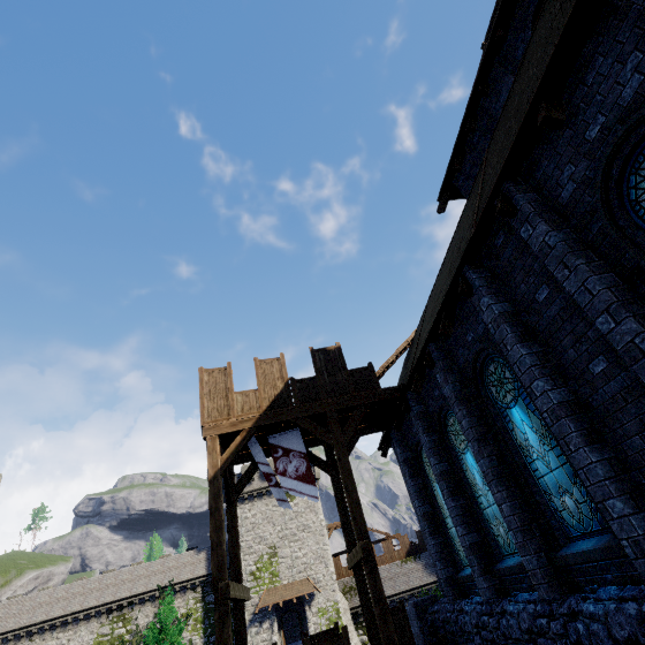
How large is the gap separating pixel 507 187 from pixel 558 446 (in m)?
4.80

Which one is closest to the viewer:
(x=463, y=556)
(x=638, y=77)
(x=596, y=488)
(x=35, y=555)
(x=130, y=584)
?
(x=638, y=77)

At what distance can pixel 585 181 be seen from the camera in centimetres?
517

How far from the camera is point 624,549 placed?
5.32 m

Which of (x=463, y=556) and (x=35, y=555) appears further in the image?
(x=35, y=555)

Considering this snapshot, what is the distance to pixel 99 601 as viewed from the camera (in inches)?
1510

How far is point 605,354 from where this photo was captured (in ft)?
17.4

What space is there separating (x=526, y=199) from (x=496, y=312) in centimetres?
216

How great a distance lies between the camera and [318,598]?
36.7 metres

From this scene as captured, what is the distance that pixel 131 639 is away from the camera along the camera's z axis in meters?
36.7

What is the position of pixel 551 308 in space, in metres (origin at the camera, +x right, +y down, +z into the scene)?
(3.97, -0.25, 6.19)

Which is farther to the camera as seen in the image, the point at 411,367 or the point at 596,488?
the point at 411,367

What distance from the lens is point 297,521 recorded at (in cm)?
4073

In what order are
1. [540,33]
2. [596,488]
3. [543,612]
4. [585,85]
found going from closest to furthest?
[585,85] → [596,488] → [540,33] → [543,612]

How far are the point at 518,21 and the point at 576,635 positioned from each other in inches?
546

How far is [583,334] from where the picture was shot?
563cm

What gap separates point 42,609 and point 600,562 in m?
51.4

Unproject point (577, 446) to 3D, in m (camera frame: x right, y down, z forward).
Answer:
(3.98, 1.93, 5.56)

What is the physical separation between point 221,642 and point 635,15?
530 inches

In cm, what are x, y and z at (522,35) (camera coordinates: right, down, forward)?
(533, -764, 948)

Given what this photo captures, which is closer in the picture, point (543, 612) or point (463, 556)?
point (543, 612)

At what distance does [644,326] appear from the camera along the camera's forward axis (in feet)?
14.3

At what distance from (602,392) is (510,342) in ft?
5.42
